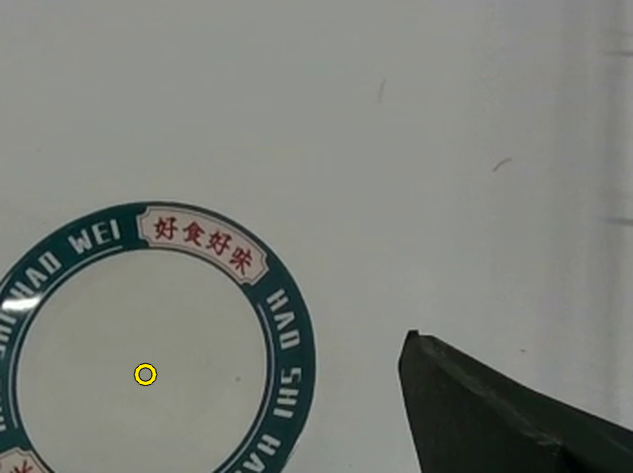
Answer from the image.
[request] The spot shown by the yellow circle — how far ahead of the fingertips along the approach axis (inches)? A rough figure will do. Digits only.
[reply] 4
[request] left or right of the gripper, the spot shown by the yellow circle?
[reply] left
